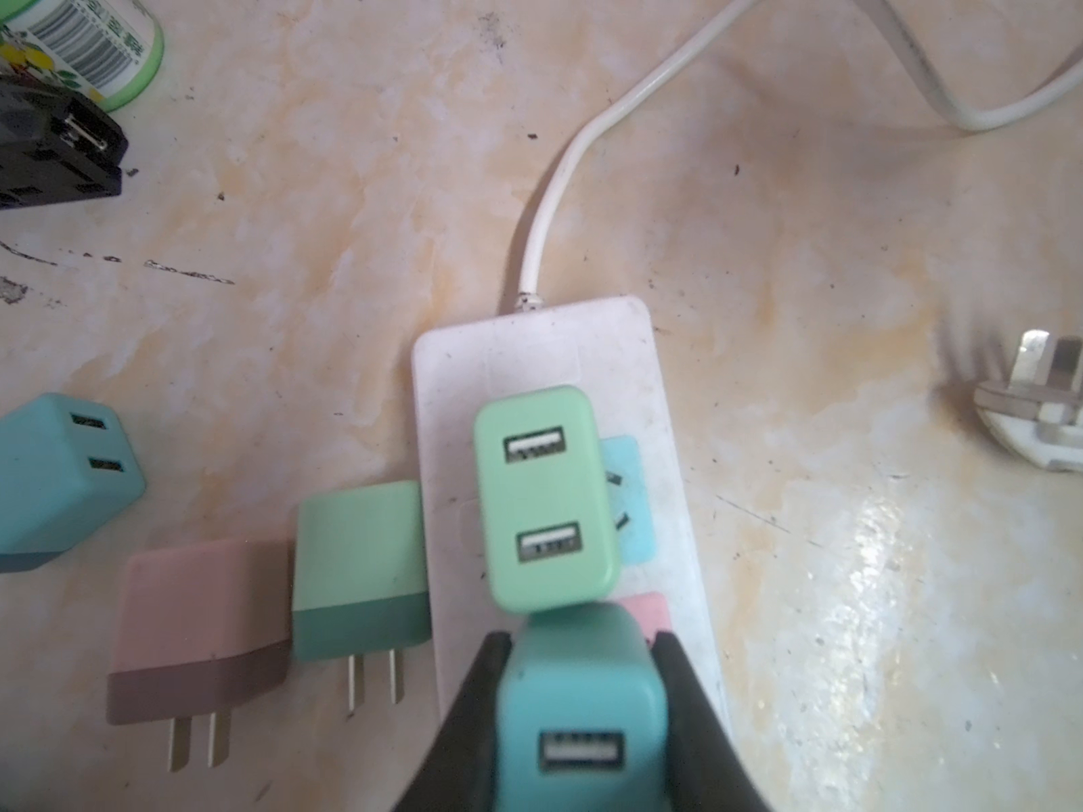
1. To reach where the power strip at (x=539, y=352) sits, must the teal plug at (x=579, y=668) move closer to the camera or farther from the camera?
farther
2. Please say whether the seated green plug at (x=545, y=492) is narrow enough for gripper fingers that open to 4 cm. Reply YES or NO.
YES
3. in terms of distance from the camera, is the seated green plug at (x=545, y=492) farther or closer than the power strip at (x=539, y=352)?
closer
